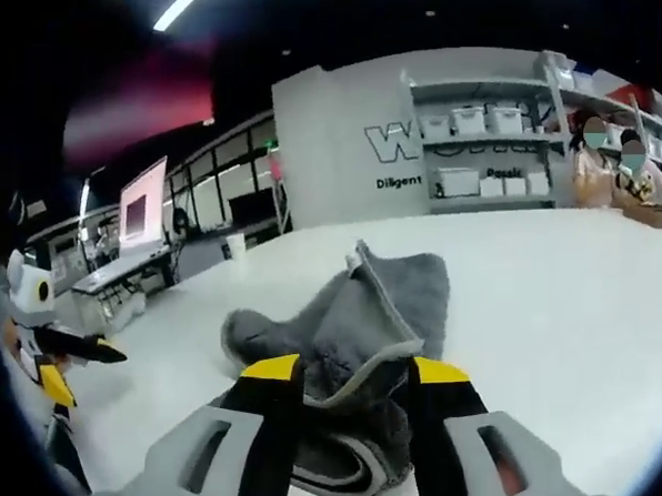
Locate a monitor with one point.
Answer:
(141, 206)

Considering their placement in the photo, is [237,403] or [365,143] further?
[365,143]

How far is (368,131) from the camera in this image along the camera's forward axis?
2489 mm

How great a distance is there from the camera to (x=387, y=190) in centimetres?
261.4

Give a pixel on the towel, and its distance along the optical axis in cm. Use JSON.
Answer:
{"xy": [363, 309], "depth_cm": 24.4}

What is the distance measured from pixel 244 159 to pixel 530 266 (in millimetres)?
4269

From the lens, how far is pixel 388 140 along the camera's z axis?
2447 mm

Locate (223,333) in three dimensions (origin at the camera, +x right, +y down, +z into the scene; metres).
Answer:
(-0.113, 0.088, 0.216)

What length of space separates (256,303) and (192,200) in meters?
5.238

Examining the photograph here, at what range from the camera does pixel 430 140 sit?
5.811ft

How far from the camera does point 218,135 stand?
3.719m

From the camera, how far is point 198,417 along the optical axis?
0.054 m

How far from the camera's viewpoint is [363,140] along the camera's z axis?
99.76 inches

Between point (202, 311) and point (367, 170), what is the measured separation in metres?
2.531

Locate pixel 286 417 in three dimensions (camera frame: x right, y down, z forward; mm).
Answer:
(-16, 56, 63)

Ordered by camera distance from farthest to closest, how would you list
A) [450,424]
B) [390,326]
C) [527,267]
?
[527,267] → [390,326] → [450,424]

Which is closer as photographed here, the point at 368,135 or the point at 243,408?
the point at 243,408

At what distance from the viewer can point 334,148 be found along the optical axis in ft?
8.751

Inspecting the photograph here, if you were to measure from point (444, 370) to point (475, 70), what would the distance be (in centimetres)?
311.3
